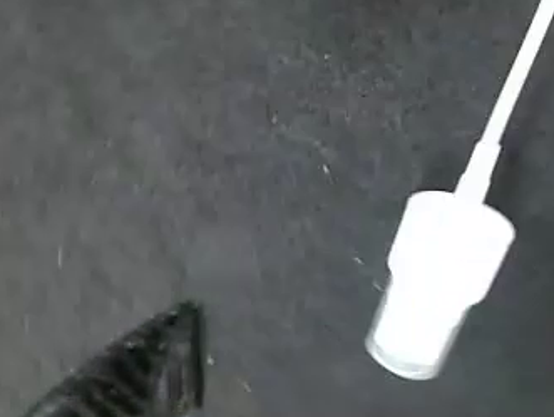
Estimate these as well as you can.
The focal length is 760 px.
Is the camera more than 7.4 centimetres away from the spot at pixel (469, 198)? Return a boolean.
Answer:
True
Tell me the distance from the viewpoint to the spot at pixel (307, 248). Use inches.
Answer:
7.3 inches
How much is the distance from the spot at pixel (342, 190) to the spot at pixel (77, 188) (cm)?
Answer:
6.3 centimetres
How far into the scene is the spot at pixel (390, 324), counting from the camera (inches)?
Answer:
7.5 inches
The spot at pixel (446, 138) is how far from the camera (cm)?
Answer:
17.1 centimetres
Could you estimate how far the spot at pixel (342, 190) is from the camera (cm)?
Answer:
17.8 centimetres
